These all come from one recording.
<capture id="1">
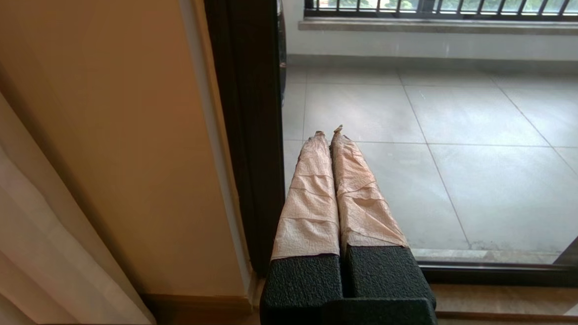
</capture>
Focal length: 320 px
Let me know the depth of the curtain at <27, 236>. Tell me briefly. 51.7 cm.
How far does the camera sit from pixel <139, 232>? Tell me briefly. It's 71.8 cm away.
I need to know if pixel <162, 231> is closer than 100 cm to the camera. yes
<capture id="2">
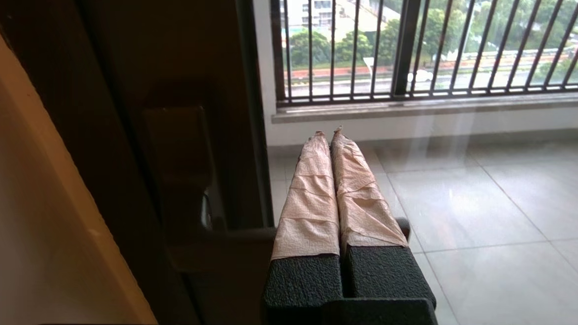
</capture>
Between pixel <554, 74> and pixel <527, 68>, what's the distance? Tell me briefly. About 23.0 cm.
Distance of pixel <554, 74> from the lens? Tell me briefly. 211.3 cm or so.
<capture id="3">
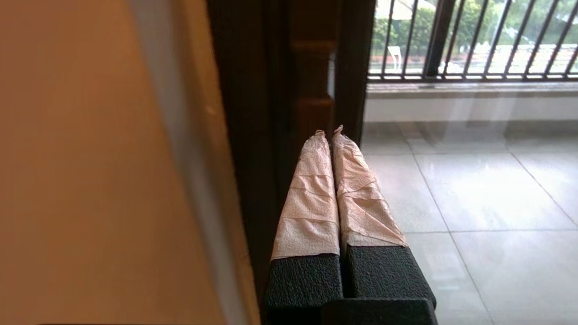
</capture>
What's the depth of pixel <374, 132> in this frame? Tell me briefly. Pixel <374, 132> sits about 200.7 cm away.
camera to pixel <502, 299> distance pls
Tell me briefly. It's roughly 119.7 cm from the lens.
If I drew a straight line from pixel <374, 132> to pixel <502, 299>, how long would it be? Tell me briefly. Somewhere around 112.4 cm.
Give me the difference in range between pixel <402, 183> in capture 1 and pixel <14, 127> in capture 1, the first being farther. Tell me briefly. Around 89.3 cm deeper.
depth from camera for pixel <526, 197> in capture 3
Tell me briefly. About 158.1 cm from the camera.
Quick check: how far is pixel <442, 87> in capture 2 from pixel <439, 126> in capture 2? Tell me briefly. They're about 25.7 cm apart.
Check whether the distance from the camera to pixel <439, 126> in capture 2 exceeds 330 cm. no
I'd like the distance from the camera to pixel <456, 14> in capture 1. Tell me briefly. It's roughly 199.6 cm from the lens.
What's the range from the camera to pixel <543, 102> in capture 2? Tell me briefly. 207.3 cm from the camera.
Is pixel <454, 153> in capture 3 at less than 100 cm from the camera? no
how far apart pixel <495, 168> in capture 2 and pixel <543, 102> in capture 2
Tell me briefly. I'd say 67.4 cm.
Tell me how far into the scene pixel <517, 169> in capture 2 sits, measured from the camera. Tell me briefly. Maybe 184.4 cm.
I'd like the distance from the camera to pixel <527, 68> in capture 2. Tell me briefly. The depth is 206.7 cm.
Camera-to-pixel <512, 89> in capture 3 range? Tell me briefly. 193.1 cm.
